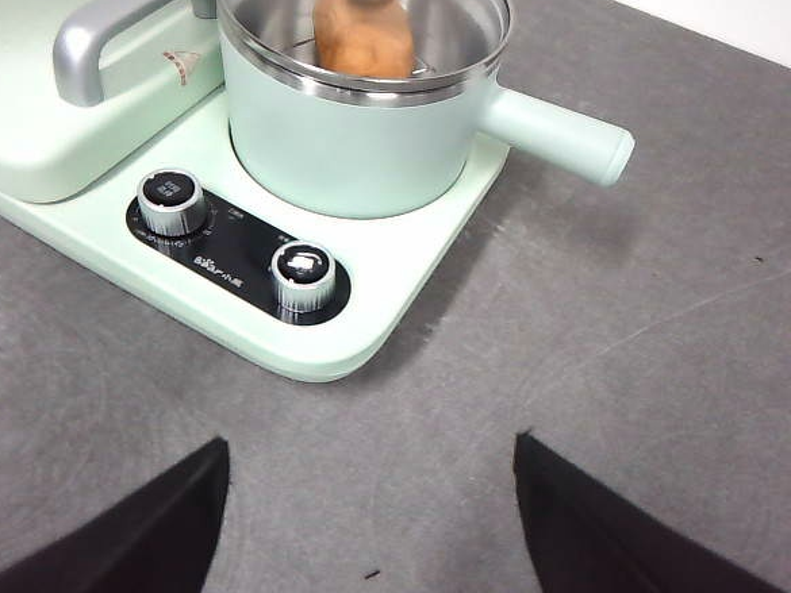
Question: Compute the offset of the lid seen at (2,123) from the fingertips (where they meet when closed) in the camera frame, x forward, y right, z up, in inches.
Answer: (7.9, -7.7, 5.0)

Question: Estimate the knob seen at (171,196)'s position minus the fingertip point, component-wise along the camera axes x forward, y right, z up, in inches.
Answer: (7.9, -4.2, 3.5)

